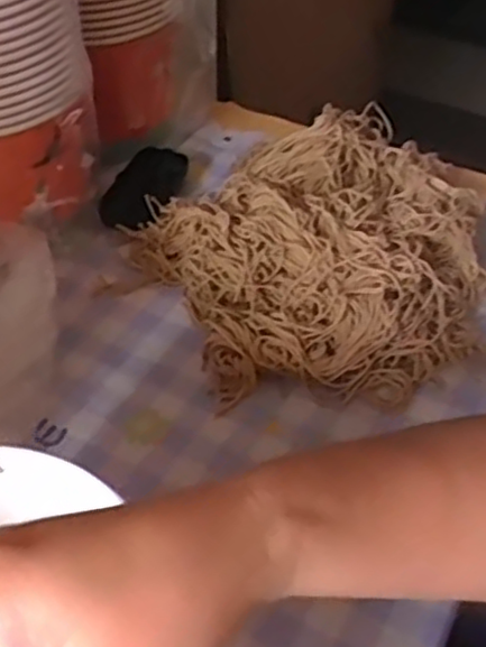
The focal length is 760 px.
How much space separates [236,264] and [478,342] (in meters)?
0.196

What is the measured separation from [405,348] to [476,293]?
0.314 feet

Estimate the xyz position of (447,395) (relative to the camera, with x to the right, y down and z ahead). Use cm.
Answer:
(14.9, 5.2, 55.8)

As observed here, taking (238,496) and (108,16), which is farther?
(108,16)

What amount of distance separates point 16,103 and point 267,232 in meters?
0.206

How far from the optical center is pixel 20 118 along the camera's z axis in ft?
1.810

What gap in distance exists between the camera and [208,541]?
23.1cm

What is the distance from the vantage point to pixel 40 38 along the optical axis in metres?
0.526

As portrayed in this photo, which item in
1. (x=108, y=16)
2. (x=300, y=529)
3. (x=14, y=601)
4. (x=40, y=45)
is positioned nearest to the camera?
(x=14, y=601)

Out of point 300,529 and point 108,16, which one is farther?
point 108,16

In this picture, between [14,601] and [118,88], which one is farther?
[118,88]

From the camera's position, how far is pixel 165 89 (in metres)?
0.748

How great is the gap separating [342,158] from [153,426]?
304 mm

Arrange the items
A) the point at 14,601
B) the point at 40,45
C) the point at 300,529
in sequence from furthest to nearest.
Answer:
the point at 40,45
the point at 300,529
the point at 14,601

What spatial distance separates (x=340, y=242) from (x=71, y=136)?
0.225 metres

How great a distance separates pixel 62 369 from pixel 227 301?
0.136 m

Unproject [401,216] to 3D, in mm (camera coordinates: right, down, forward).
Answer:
(133, -89, 640)

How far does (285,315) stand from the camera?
0.551m

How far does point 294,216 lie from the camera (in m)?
0.598

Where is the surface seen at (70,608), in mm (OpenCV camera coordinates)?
(-48, 79, 211)

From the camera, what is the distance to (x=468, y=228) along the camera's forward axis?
64.5 cm

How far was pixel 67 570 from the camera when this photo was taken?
21.5 centimetres

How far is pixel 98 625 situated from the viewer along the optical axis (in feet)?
0.691
